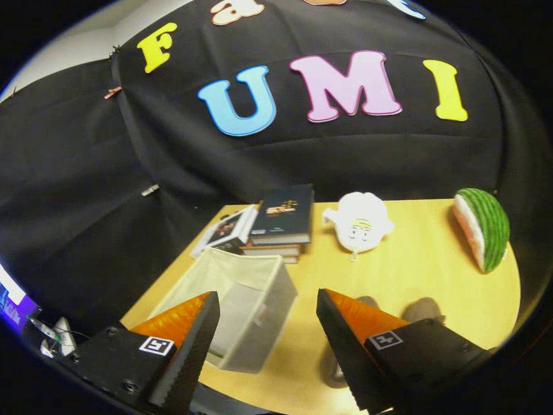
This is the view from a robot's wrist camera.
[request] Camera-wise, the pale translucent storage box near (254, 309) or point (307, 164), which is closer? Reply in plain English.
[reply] Pretty sure it's the pale translucent storage box near (254, 309).
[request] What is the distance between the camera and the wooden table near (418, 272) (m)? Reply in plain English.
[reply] It's roughly 0.388 metres from the lens.
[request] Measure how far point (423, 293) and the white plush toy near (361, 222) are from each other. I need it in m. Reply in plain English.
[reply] It's about 0.262 metres.
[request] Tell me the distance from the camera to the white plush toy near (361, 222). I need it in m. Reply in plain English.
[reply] I'd estimate 0.484 metres.
